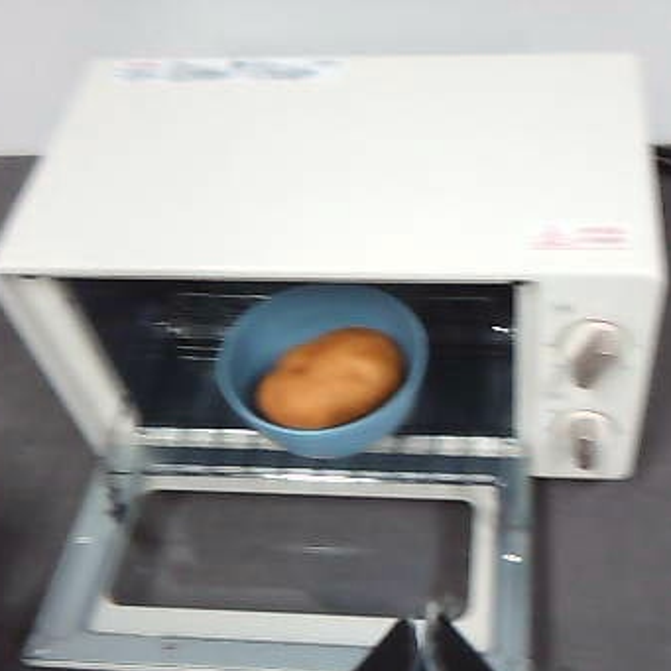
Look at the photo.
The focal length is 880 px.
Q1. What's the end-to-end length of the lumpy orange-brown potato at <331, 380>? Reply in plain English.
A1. It's 8.9 centimeters long.

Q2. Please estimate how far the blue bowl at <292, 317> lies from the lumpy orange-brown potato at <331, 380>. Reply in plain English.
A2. 6.3 centimeters or so.

